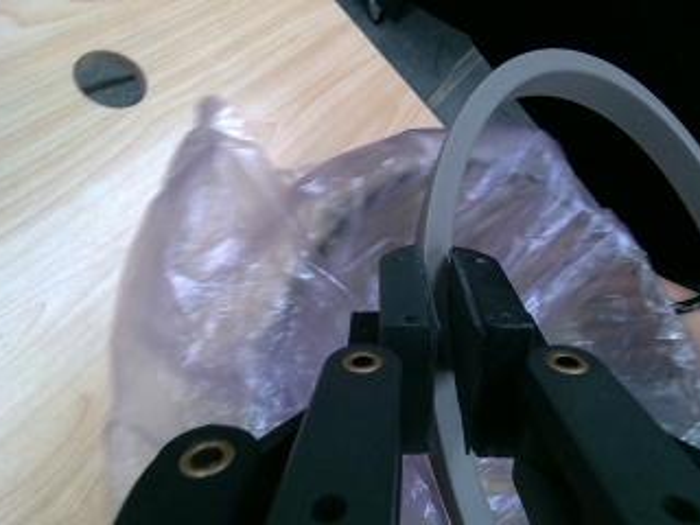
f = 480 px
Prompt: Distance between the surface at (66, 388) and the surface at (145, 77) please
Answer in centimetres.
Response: 24.3

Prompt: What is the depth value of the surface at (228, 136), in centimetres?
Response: 41.3

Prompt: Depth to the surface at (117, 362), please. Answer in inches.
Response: 13.2

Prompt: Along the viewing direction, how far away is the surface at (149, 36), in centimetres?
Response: 40.9

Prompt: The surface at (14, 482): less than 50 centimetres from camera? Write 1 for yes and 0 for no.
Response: 1

